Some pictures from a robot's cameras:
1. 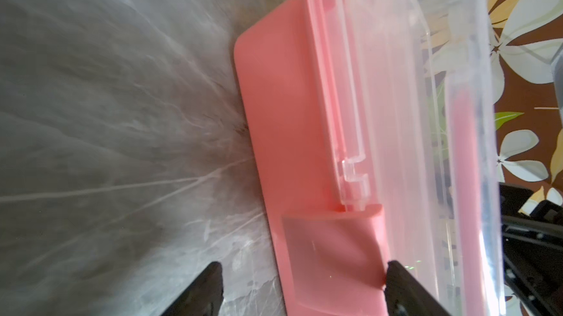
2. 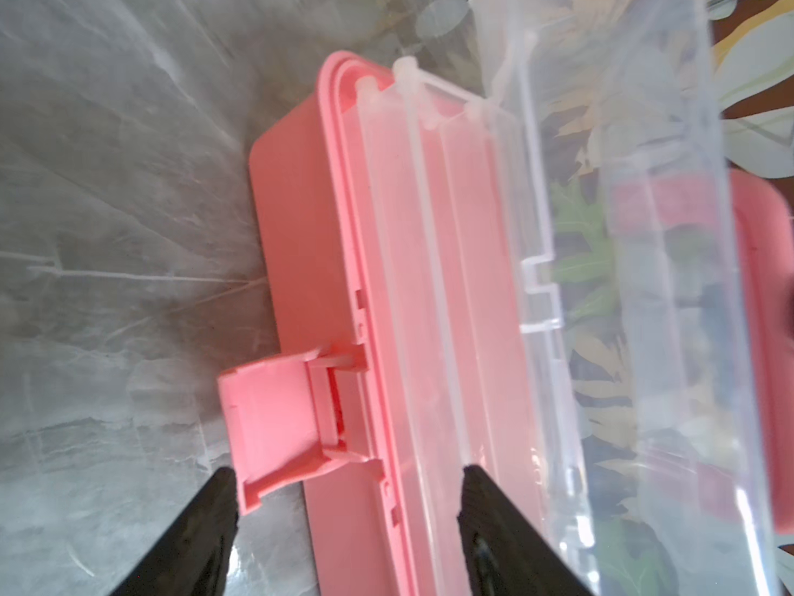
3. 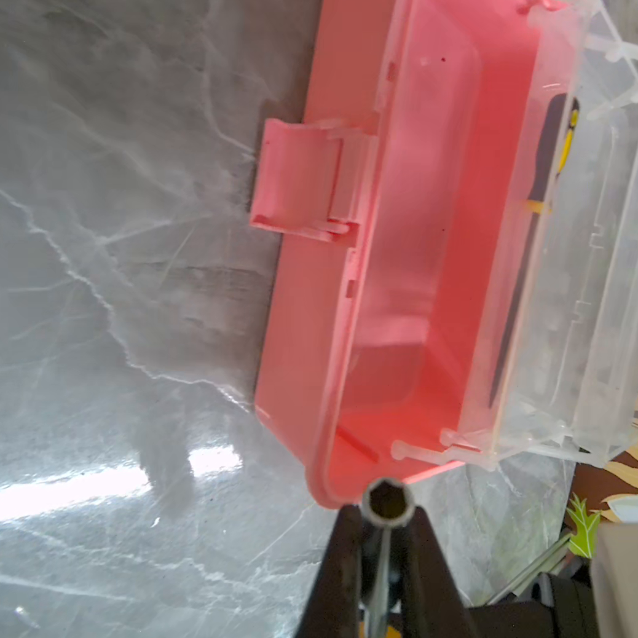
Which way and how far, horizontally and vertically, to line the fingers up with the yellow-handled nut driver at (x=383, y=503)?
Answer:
0.2 centimeters right and 1.1 centimeters up, roughly.
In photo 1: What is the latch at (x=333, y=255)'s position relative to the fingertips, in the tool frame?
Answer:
Approximately 1.5 centimeters right, 0.1 centimeters up and 1.0 centimeters forward.
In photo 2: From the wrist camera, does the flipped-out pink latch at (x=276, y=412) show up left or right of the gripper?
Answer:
Easy: left.
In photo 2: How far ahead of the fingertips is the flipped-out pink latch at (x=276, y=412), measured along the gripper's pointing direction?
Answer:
4.7 centimeters along the approach axis.
